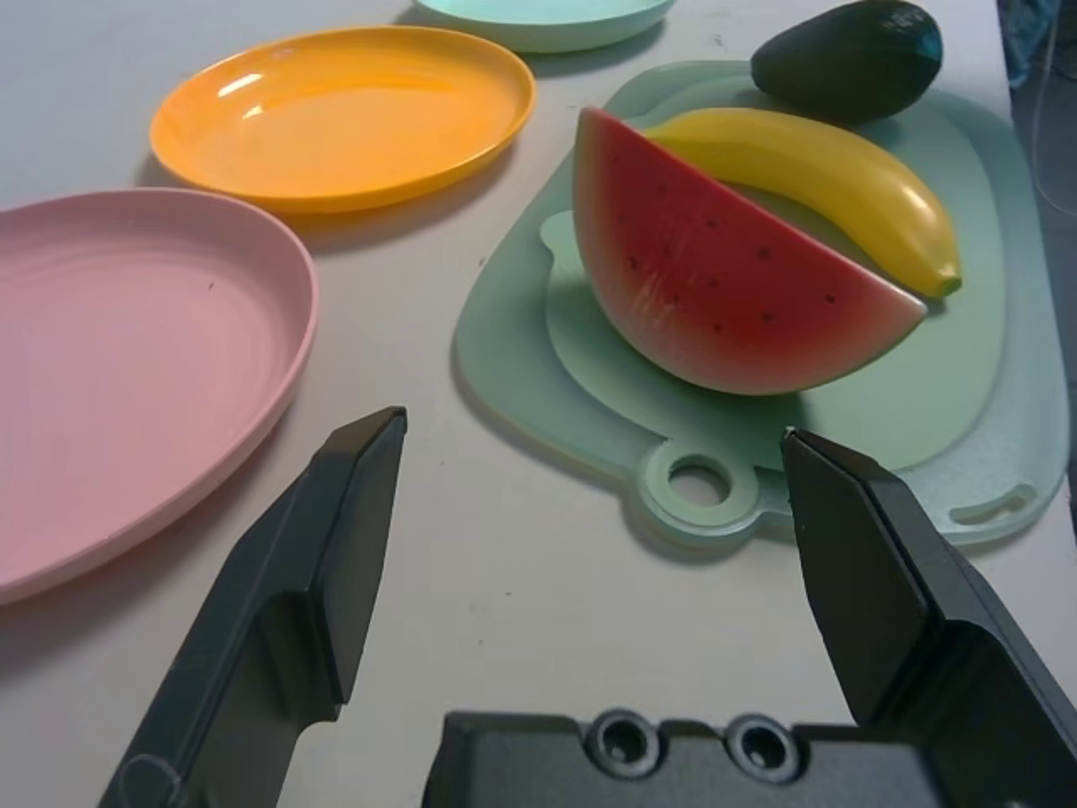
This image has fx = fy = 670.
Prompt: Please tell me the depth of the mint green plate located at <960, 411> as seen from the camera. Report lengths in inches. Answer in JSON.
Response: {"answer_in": 8.6}

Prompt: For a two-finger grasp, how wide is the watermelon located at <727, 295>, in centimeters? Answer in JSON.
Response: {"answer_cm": 6.2}

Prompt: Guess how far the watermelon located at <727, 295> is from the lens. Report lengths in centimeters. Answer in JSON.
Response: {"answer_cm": 20.9}

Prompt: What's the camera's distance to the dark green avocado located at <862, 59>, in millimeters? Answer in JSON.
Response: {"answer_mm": 333}

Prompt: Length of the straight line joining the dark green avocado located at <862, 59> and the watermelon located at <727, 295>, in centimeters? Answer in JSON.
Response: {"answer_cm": 21.4}

